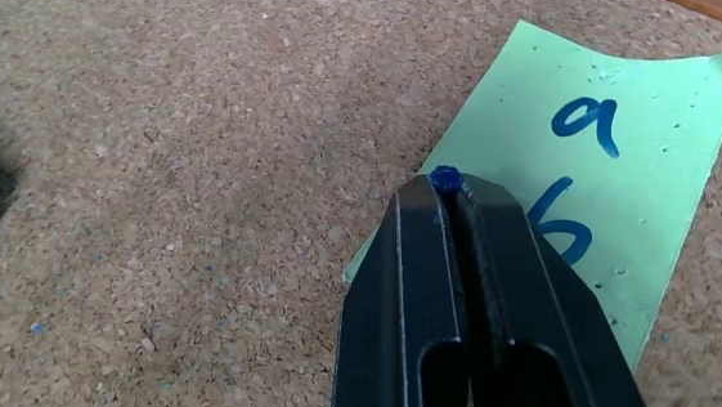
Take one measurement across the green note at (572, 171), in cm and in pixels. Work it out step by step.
True size ≈ 5.1 cm
Endpoints: (450, 125), (692, 216)
Apparent size = √((692 - 450)² + (216 - 125)²) = 259 px
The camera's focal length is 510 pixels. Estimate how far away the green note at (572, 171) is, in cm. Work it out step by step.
Depth = focal length × true size / apparent size = 510 × 5.1 / 259 = 10.0 cm
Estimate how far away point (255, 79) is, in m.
0.126
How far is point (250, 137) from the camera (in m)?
0.118
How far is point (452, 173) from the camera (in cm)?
9.9
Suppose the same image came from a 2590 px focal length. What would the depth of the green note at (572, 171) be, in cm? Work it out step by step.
Depth = focal length × true size / apparent size = 2590 × 5.1 / 259 = 51.0 cm
